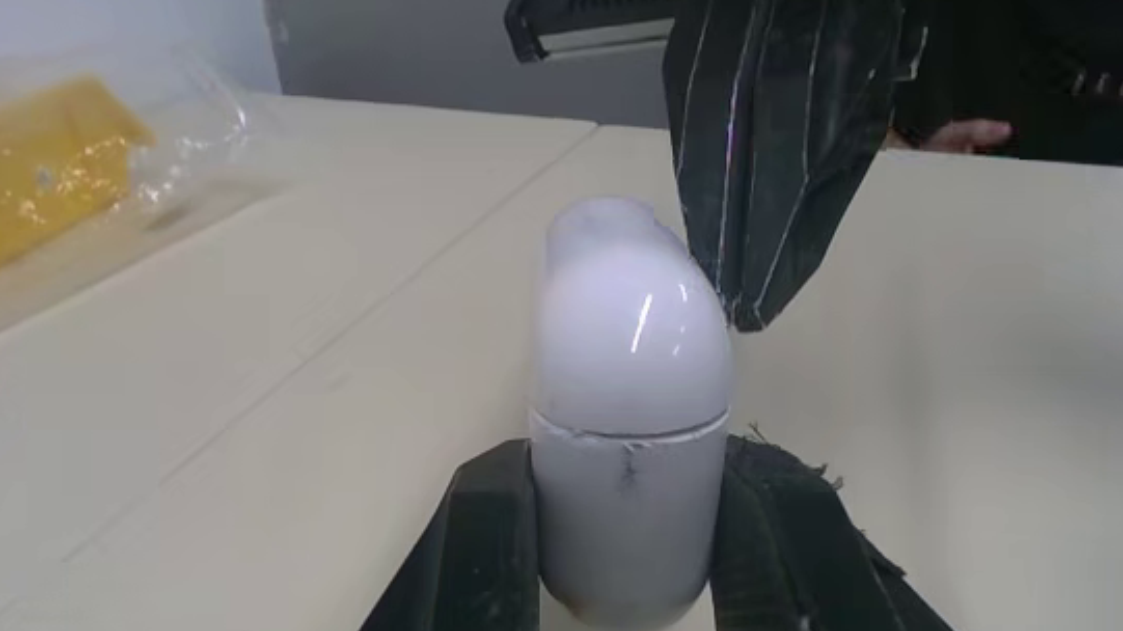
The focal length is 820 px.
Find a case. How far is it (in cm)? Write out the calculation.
Location: (630, 434)
Endpoints: (530, 410), (726, 422)
Size in pixels = √((726 − 530)² + (422 − 410)²) = 196 px
Real size ≈ 1.9 cm
Distance from the camera = focal length × real size ÷ size in pixels = 820 × 1.9 ÷ 196 = 7.9 cm
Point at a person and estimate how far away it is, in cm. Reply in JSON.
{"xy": [1074, 19], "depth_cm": 84.8}
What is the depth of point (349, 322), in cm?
37.0
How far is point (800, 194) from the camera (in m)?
0.10
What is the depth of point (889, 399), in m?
0.30
